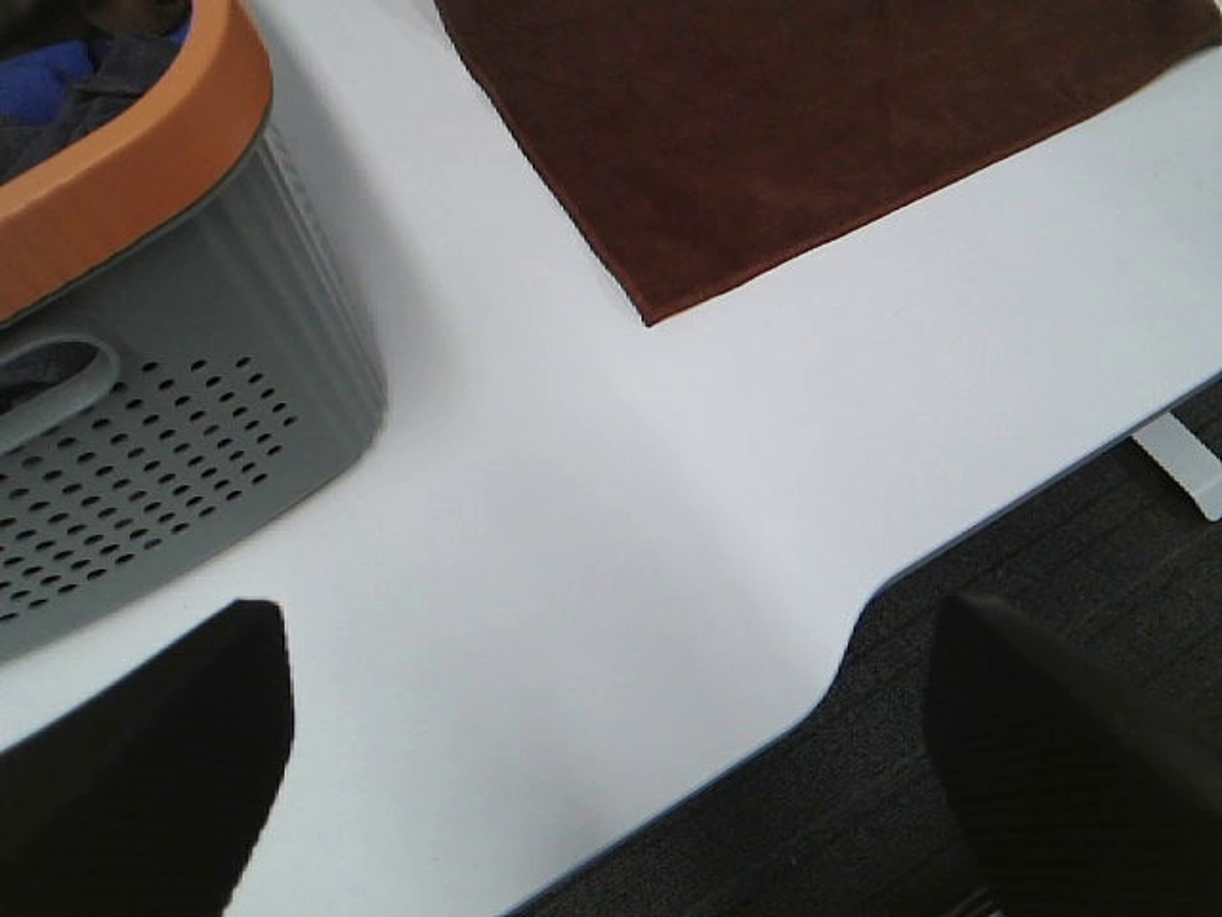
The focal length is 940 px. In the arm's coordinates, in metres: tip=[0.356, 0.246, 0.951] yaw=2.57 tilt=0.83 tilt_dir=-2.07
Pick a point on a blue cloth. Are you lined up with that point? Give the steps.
Blue cloth: at (35, 77)
Spot straight below the gripper: (642, 801)
Offset right in the picture: about -0.253 m
Offset up in the picture: about 0.282 m
Picture right, in the arm's axes = (cos(yaw), sin(yaw)) = (cos(2.57), sin(2.57)) = (-0.841, 0.541)
Picture up, in the arm's axes = (-sin(yaw), cos(yaw)) = (-0.541, -0.841)
Move = offset right * picture right + offset up * picture up = -0.253 * (-0.841, 0.541) + 0.282 * (-0.541, -0.841) = (0.060, -0.374) m
Target = tip + move = (0.356, 0.246) + (0.060, -0.374) = (0.416, -0.128) m
Length of the move = sqrt(0.060^2 + (-0.374)^2) = 0.379 m
Lined up (within 0.02 m)? 0.379 >= 0.02, so no
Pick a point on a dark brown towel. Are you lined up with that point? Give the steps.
Dark brown towel: at (715, 138)
Spot straight below the gripper: (642, 801)
Offset right in the picture: about 0.039 m
Offset up in the picture: about 0.295 m
Picture right, in the arm's axes = (cos(yaw), sin(yaw)) = (cos(2.57), sin(2.57)) = (-0.841, 0.541)
Picture up, in the arm's axes = (-sin(yaw), cos(yaw)) = (-0.541, -0.841)
Move = offset right * picture right + offset up * picture up = 0.039 * (-0.841, 0.541) + 0.295 * (-0.541, -0.841) = (-0.192, -0.227) m
Target = tip + move = (0.356, 0.246) + (-0.192, -0.227) = (0.164, 0.019) m
Length of the move = sqrt((-0.192)^2 + (-0.227)^2) = 0.297 m
Lined up (within 0.02 m)? 0.297 >= 0.02, so no
